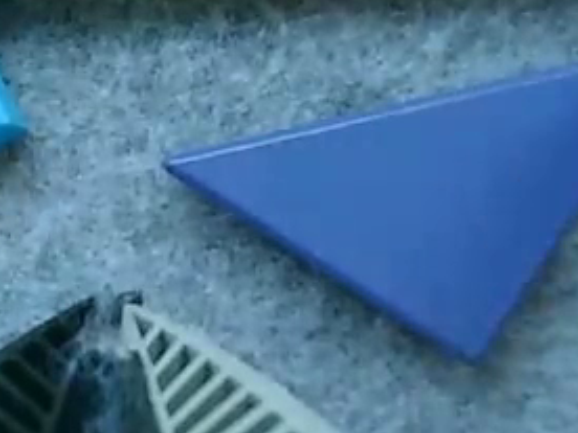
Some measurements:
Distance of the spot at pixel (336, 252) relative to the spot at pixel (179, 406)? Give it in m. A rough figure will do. ~0.03 m
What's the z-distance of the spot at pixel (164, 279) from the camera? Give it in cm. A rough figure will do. ~13 cm
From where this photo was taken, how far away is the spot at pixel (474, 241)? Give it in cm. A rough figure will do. ~12 cm
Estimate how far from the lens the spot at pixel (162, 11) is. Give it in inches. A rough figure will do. ~5 in
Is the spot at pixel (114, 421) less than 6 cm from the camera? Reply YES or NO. NO
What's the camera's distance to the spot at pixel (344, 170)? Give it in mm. ~123 mm
